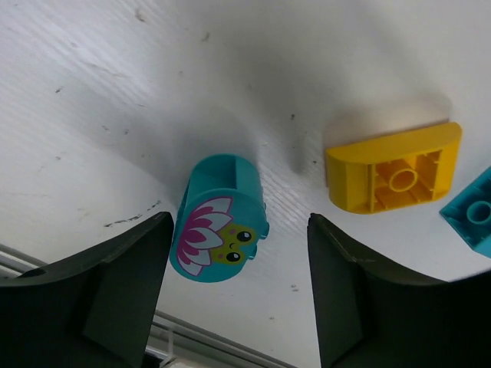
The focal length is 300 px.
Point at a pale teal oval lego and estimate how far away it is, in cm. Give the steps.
Location: (222, 176)
Endpoints: (209, 282), (237, 156)
Size in the image = √((237 − 209)² + (282 − 156)²) = 129 px
Physical size ≈ 6.2 cm
Depth = focal length × physical size ÷ size in the image = 300 × 6.2 ÷ 129 = 14.4 cm
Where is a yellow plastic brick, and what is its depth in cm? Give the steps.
Location: (404, 169)
Endpoints: (389, 135), (405, 206)
Size in the image = √((405 − 389)² + (206 − 135)²) = 73 px
Physical size ≈ 3.6 cm
Depth = focal length × physical size ÷ size in the image = 300 × 3.6 ÷ 73 = 14.8 cm
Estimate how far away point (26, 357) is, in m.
0.061
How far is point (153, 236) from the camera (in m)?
0.121
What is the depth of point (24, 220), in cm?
17.0
